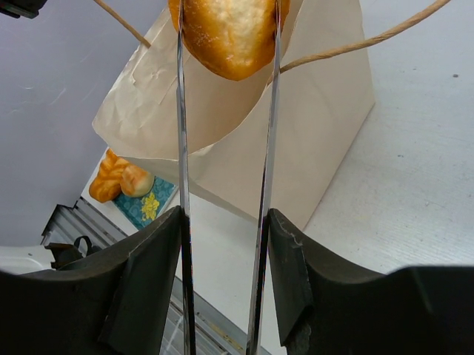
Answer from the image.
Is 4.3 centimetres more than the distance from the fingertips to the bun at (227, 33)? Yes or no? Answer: No
